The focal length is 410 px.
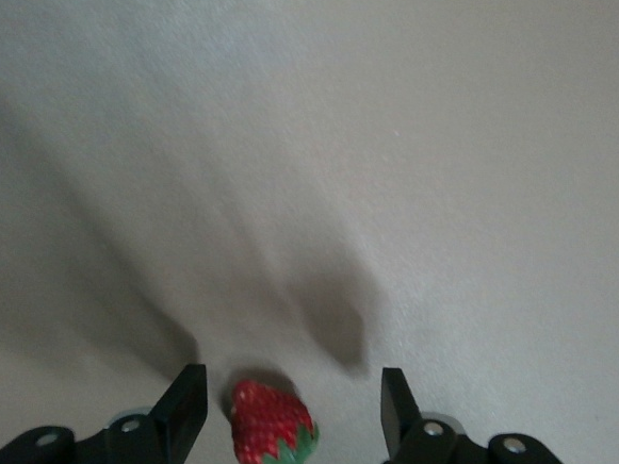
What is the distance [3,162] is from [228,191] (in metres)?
0.074

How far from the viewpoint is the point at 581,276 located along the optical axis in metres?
0.167

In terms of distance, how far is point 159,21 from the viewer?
13.9 centimetres

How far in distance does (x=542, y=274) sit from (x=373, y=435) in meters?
0.096

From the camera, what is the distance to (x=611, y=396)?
17.6 cm

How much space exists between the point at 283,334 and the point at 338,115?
0.275 feet

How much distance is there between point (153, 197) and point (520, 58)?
0.144 m

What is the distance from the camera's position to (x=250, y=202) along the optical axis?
0.149m

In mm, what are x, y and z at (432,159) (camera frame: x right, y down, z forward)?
(46, -27, 154)

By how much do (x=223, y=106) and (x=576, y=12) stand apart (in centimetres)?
13.6

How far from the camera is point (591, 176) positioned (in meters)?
0.162

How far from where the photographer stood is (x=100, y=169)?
0.468 ft

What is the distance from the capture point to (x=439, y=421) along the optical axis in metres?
0.111

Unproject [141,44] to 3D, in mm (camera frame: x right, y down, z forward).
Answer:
(-56, -62, 139)

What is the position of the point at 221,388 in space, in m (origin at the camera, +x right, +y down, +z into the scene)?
(-0.034, 0.060, 0.156)

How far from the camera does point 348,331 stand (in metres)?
0.159

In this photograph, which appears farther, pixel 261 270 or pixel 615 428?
pixel 615 428

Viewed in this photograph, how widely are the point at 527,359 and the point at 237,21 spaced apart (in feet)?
0.567

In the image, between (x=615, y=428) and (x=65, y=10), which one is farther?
(x=615, y=428)

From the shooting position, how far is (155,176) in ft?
0.475
